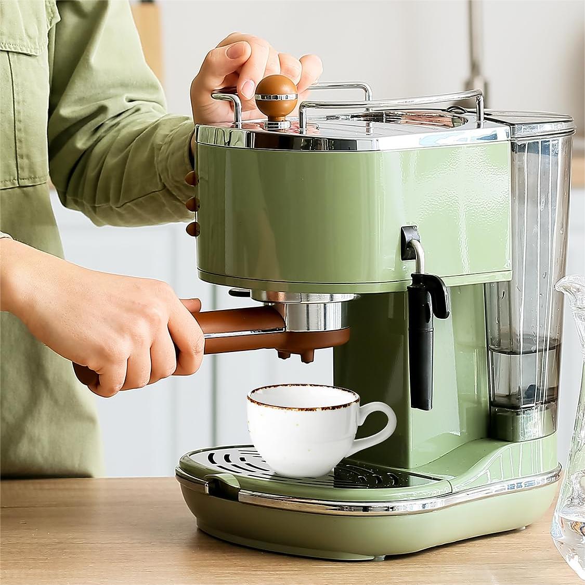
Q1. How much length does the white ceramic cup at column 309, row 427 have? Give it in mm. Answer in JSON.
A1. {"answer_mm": 98}

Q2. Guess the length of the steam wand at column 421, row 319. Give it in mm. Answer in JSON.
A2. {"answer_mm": 116}

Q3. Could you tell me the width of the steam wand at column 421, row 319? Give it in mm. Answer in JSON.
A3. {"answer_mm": 25}

